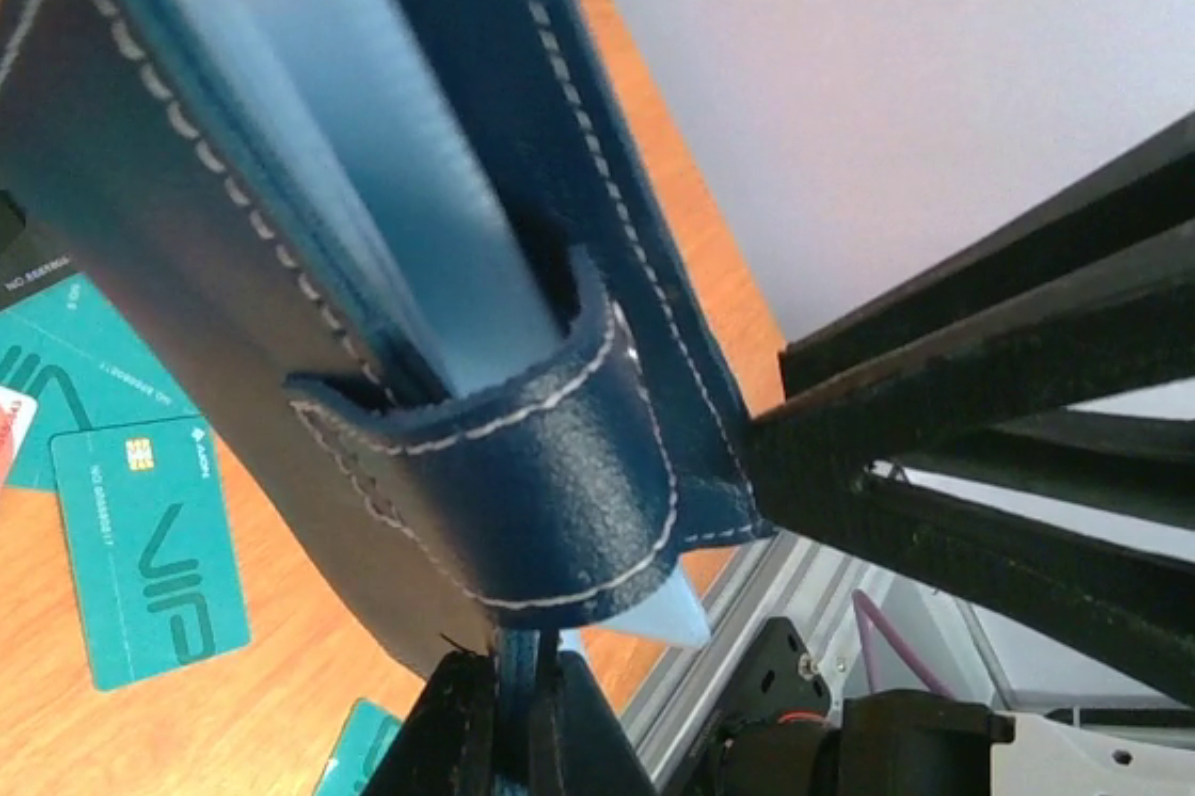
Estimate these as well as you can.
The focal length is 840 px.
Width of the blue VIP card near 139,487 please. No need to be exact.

5 centimeters

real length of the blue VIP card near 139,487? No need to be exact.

9 centimeters

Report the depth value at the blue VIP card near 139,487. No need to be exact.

29 centimeters

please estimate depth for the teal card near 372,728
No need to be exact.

33 centimeters

